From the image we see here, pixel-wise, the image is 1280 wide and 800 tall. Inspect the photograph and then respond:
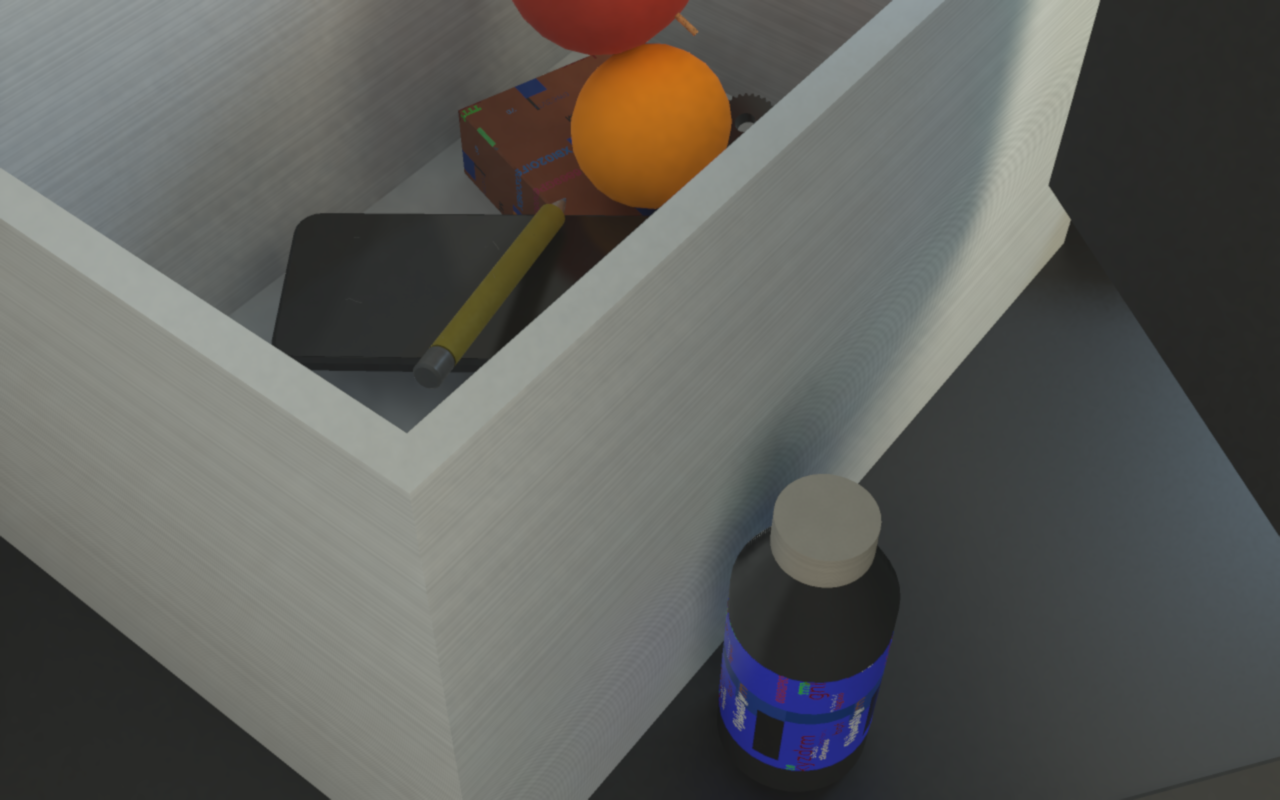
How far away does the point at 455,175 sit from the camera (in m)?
0.696

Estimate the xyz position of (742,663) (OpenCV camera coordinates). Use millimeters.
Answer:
(31, 79, 468)

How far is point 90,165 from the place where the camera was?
1.767 ft

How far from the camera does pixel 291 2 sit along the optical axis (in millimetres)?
580

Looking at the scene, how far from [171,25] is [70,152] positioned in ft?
0.184

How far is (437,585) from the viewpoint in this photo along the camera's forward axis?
0.342 m

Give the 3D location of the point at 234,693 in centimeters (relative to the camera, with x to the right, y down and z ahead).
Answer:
(-13.0, 9.4, 49.9)

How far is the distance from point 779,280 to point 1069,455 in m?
0.226

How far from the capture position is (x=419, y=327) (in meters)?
0.587

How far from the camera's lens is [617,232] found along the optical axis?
60.9cm

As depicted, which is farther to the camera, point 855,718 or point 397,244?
point 397,244

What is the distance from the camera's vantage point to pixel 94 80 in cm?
52.2

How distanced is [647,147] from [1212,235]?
22.3 centimetres

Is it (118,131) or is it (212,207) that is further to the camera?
(212,207)

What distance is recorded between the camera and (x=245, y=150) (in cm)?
59.9

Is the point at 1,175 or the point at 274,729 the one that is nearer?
the point at 1,175

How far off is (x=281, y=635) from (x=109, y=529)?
8.0cm

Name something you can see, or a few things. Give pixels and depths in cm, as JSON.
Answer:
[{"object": "pen", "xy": [489, 296], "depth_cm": 55.8}]
